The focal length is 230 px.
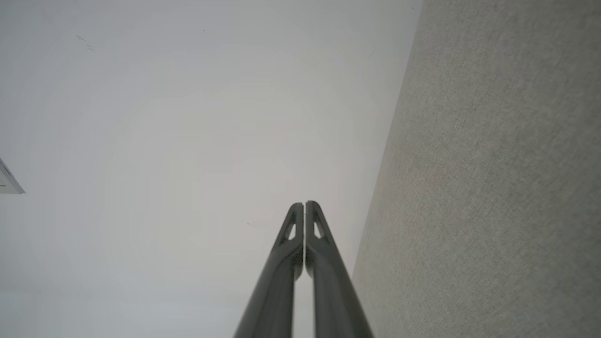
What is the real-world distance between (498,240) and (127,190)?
2.403 feet

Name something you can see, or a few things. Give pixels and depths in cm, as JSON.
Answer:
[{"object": "fabric", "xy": [493, 188], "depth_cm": 16.5}]

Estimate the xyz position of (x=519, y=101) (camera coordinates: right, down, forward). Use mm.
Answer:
(142, -43, 145)

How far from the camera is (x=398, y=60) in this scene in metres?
0.495

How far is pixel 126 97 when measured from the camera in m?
0.492

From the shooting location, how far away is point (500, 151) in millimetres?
159

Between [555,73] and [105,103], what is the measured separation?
26.69 inches

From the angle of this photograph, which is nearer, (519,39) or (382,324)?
(519,39)

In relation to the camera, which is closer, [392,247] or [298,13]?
[392,247]

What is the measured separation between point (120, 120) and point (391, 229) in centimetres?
59.7

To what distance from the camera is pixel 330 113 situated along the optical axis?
0.554 m

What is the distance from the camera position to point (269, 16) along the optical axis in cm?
45.2

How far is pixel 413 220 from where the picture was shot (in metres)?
0.277

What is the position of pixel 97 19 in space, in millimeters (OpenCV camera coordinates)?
(-375, -278, 415)

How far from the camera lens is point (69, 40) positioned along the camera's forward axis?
42.8cm

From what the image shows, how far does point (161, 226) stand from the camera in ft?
2.172

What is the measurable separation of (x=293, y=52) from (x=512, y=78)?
0.413 meters
